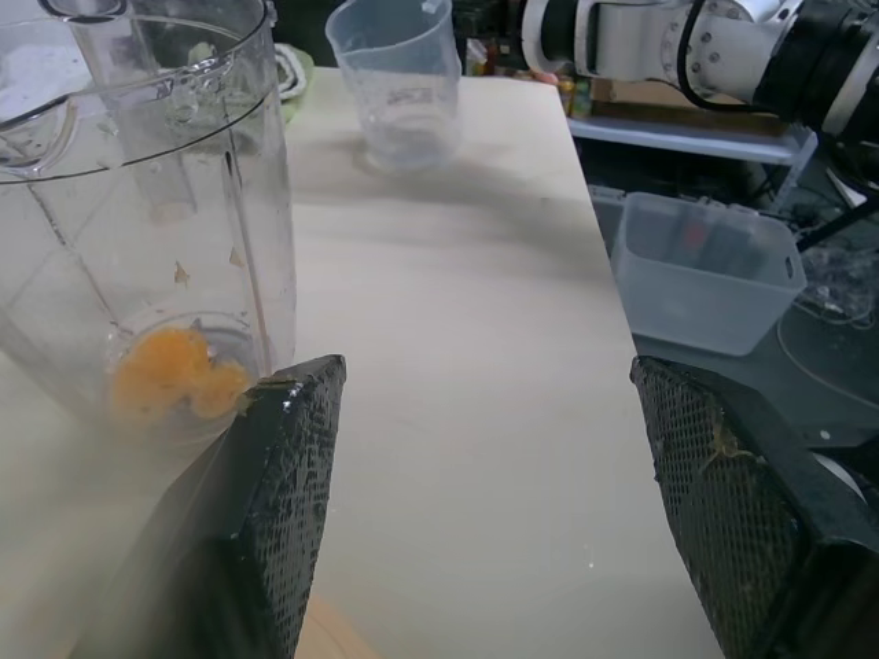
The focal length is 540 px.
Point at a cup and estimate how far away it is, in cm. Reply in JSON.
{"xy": [396, 76], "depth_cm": 37.7}
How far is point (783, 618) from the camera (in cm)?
6.0
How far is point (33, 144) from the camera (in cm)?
11.6
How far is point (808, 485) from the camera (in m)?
0.060
